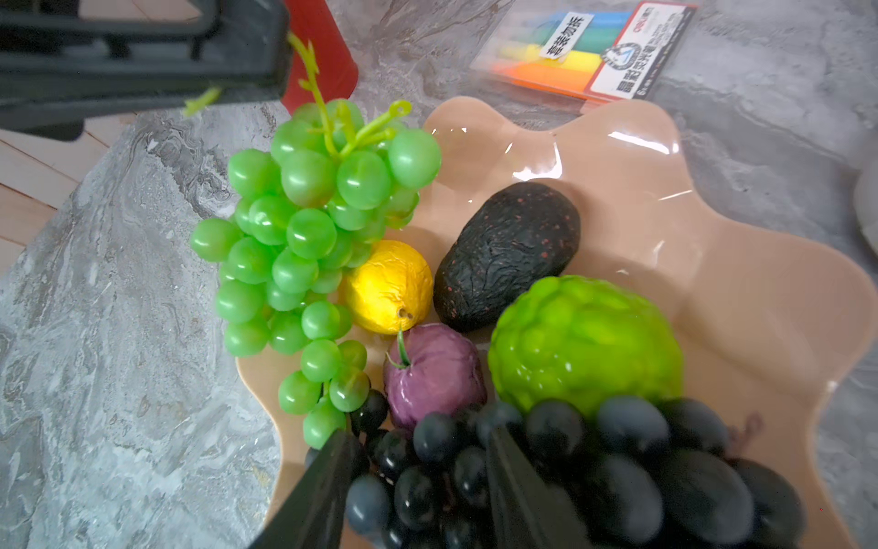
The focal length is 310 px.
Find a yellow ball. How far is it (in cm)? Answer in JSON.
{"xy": [390, 286], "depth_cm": 14.5}
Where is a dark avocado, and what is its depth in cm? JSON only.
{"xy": [509, 256], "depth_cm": 14.1}
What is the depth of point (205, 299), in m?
0.29
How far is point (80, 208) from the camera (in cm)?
42.5
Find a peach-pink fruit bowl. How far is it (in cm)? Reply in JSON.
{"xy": [713, 238], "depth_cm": 12.9}
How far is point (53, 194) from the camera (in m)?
0.48
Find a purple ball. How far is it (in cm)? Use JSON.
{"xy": [433, 370], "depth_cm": 13.6}
